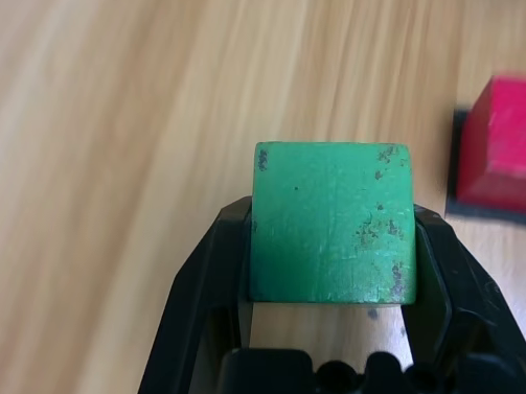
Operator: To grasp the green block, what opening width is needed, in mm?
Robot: 39
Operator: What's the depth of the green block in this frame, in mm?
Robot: 100
